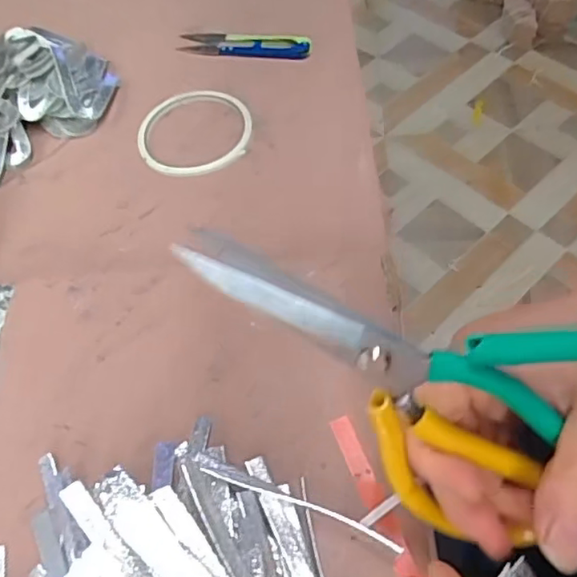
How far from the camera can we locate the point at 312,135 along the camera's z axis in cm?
44.8

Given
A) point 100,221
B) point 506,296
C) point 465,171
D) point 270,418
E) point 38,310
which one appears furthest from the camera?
point 465,171

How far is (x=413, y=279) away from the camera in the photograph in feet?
3.849

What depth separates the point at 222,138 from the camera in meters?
0.447

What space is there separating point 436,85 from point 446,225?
476 millimetres

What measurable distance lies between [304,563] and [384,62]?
4.966ft

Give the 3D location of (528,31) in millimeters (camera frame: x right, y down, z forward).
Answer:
(642, -687, 1535)

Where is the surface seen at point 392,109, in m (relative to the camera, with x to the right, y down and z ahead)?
(0.266, -0.459, 1.470)

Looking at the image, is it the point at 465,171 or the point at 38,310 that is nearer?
the point at 38,310

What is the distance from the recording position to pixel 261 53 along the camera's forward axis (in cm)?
49.8

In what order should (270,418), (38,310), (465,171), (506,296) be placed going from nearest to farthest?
(270,418) → (38,310) → (506,296) → (465,171)

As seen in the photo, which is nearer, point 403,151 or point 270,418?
point 270,418

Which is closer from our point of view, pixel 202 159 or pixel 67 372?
pixel 67 372

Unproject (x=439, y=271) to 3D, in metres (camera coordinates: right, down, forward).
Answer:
(0.314, -0.036, 1.191)

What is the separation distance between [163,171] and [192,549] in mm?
285

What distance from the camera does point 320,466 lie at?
0.286m

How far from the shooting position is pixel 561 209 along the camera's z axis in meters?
1.244

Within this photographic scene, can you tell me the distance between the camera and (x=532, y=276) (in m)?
1.194

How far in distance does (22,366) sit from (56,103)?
0.234 meters

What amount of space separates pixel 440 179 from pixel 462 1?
0.706 meters

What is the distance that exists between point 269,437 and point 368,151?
23.3 centimetres

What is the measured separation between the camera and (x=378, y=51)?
5.189 ft

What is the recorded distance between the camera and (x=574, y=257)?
1197 mm
